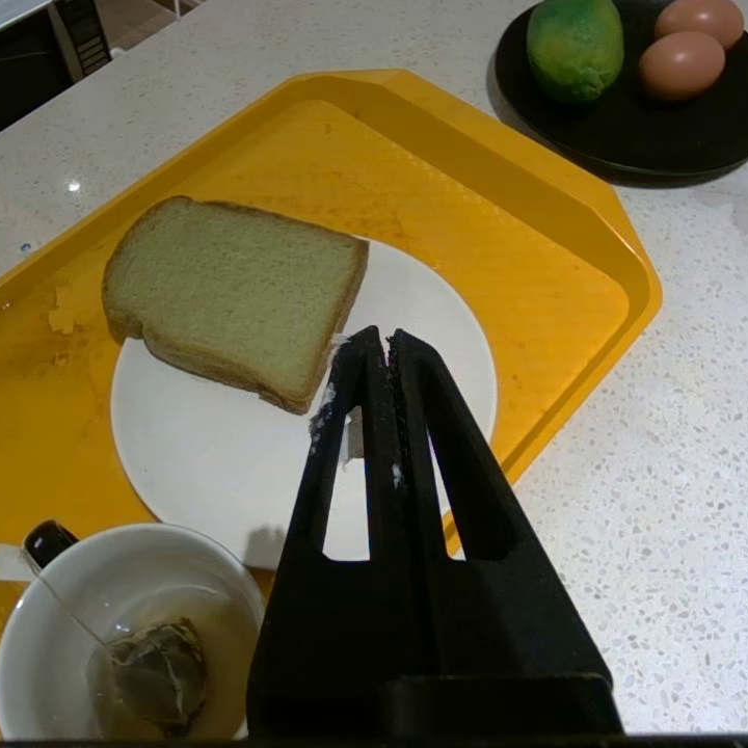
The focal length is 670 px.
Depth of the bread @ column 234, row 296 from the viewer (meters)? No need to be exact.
0.37 m
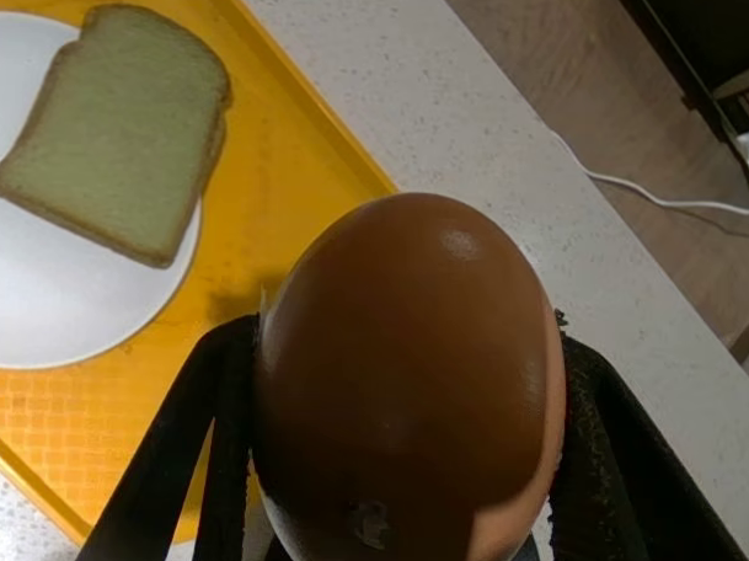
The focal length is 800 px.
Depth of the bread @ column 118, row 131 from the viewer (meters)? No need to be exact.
0.44 m
